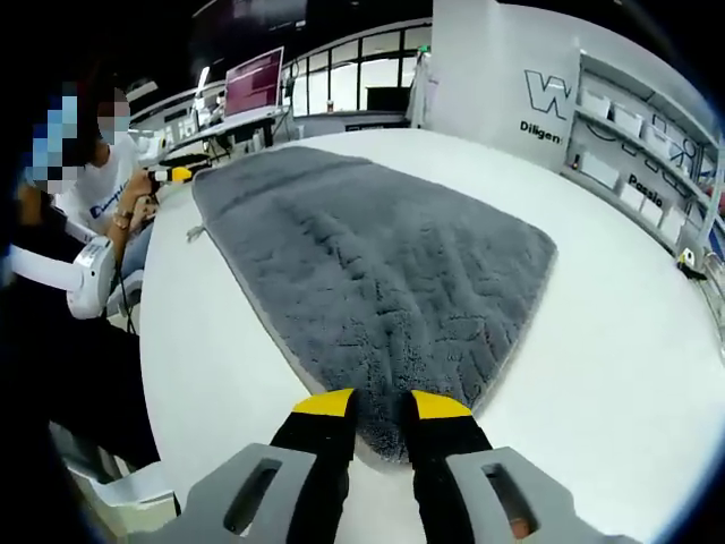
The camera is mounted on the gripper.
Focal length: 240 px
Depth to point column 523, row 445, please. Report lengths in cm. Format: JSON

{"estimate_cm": 9.4}

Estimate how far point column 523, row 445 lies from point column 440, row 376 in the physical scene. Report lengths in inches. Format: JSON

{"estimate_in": 2.8}

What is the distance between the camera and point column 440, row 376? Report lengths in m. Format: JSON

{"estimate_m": 0.127}

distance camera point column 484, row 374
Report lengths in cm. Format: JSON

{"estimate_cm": 12.7}

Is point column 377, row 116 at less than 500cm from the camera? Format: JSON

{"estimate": true}

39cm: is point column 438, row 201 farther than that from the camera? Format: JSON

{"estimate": false}

